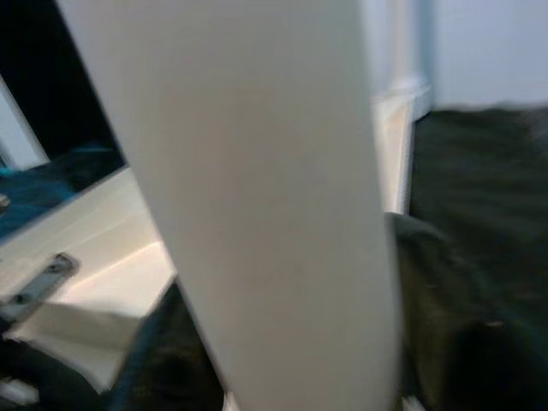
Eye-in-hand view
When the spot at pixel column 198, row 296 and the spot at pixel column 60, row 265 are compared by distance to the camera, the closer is the spot at pixel column 198, row 296.
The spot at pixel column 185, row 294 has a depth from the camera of 6.1 centimetres.
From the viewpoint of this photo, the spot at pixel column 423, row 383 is 6.1 centimetres away.
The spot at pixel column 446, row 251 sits 6.5 centimetres from the camera.
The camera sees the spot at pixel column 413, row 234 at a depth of 6.9 centimetres.
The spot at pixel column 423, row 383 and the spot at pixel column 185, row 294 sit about 4.5 centimetres from each other.
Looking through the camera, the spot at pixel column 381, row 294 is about 5.9 centimetres away.
